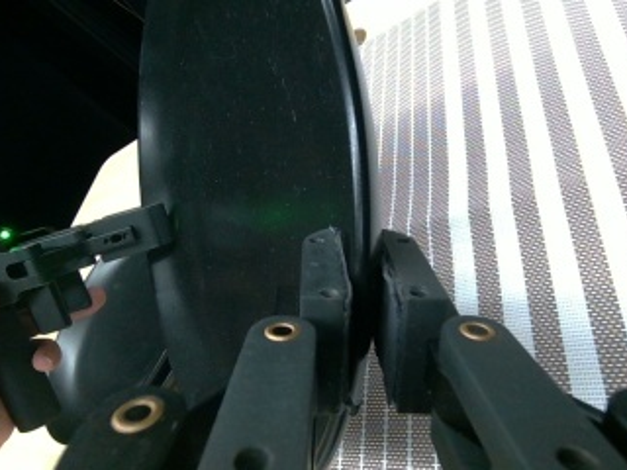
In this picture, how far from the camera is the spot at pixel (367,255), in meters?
0.087
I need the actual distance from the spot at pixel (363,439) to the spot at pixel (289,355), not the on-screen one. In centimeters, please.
16.9
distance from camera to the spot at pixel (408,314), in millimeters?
74
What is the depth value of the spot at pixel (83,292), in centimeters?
25.8
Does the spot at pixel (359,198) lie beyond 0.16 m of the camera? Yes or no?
No
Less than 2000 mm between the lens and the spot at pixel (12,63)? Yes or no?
Yes
